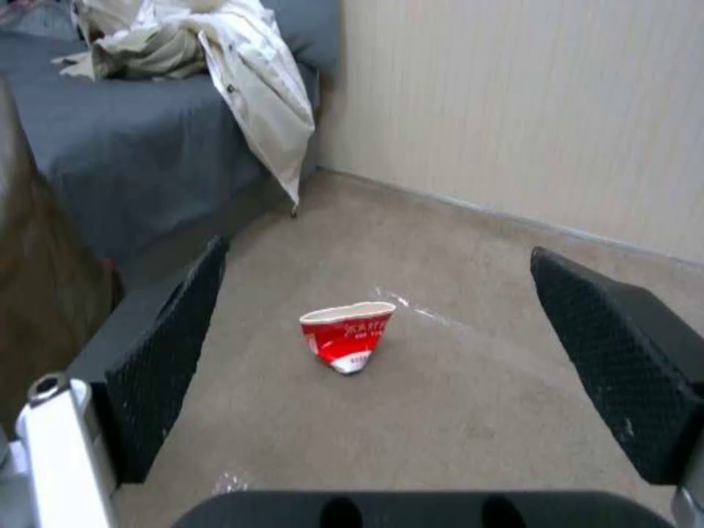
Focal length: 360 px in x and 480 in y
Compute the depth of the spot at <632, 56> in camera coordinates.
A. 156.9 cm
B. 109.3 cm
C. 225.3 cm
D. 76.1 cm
D
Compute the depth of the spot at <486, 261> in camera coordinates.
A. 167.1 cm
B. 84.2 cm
B
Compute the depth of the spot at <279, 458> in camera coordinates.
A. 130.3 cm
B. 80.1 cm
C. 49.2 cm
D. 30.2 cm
C
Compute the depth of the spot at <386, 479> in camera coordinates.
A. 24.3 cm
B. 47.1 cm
B
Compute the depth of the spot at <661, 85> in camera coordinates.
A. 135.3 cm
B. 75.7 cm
B
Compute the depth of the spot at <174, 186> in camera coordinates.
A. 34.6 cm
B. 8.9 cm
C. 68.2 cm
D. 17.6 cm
C
